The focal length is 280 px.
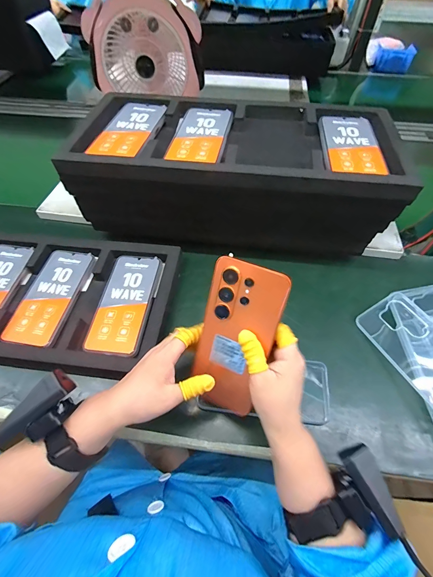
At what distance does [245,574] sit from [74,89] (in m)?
1.478

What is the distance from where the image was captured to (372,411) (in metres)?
0.372

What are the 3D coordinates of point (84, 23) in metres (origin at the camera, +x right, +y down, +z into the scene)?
(-0.285, -0.576, 0.607)

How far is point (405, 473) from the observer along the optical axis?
1.062ft

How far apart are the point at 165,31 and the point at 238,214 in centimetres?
49.2

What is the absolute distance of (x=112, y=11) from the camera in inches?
22.78

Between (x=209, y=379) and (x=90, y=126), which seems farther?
(x=90, y=126)

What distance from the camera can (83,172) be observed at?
15.46 inches

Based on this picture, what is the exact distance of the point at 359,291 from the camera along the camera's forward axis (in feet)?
1.518

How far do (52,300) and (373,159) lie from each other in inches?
20.48

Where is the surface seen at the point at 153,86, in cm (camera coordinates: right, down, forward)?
(-15.6, -50.4, 69.4)

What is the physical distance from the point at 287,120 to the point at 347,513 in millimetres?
523

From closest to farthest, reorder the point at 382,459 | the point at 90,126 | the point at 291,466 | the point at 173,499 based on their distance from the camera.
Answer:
the point at 291,466
the point at 382,459
the point at 173,499
the point at 90,126

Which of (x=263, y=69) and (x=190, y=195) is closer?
(x=190, y=195)

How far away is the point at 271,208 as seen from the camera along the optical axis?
42.7cm

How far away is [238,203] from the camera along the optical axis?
1.373 ft

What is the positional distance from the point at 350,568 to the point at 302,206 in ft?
1.321

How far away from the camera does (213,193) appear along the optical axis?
40.2 centimetres

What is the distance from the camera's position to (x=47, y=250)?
499 mm

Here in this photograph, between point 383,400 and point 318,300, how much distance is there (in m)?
0.166

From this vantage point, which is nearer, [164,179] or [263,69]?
[164,179]

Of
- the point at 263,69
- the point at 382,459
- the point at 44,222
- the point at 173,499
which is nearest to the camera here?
the point at 382,459

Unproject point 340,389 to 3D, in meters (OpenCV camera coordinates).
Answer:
(0.173, 0.141, 0.391)
